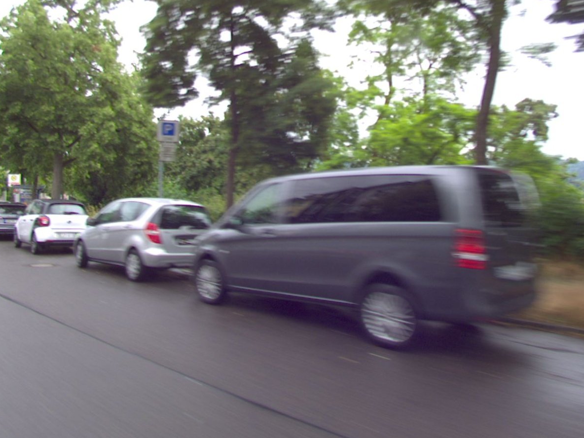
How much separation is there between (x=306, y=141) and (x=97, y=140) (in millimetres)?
13224

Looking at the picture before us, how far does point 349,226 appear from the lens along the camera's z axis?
17.9 ft

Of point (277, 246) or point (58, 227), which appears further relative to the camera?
point (58, 227)

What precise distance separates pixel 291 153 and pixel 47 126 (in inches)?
612

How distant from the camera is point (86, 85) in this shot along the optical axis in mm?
23523

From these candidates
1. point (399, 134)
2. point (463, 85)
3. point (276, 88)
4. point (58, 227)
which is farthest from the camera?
point (463, 85)

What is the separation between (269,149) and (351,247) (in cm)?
588

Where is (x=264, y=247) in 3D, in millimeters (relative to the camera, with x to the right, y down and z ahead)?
(-357, 360, 6509)

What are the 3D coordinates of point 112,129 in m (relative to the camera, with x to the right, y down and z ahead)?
(-7.65, -3.70, 20.96)

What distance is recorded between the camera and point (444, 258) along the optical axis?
4.65 metres

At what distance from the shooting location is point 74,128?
2147 centimetres

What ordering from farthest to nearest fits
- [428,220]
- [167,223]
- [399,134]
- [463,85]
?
[463,85]
[399,134]
[167,223]
[428,220]

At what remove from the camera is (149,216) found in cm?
938

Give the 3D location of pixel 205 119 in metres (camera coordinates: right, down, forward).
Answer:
(-4.73, -5.29, 26.72)

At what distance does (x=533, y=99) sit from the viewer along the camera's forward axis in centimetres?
2010

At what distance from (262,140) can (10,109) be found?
1528 centimetres

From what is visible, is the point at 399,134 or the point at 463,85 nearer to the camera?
the point at 399,134

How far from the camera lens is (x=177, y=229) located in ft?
30.8

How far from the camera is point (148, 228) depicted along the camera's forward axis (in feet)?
30.5

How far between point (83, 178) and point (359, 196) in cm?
3276

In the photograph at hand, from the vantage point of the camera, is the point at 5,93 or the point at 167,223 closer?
the point at 167,223

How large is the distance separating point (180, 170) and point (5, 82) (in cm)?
908

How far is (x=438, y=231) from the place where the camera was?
470 centimetres
